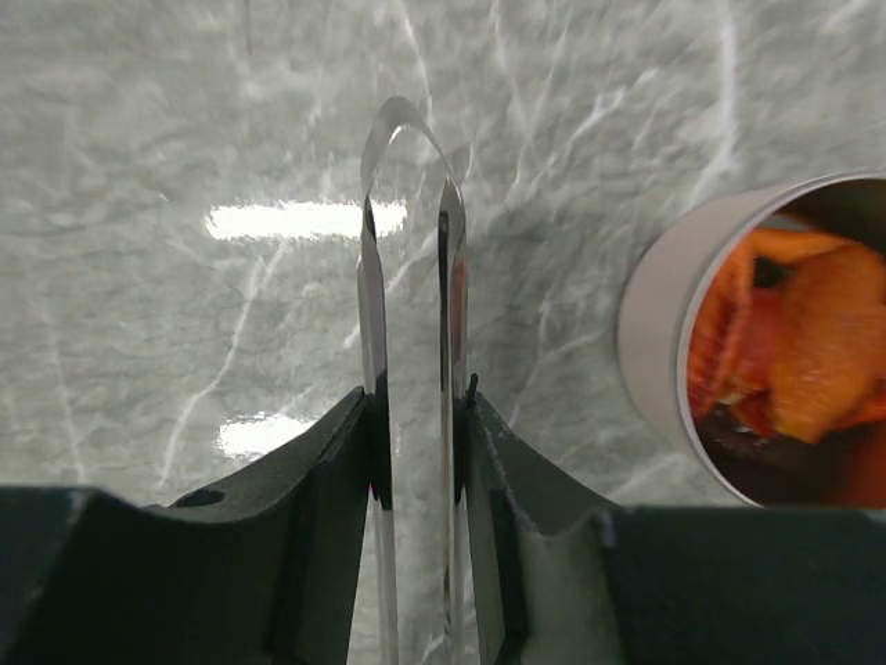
depth to the food at (789,349) (cm): 18
the food at (789,349) left-right offset (cm; positive means right): 13
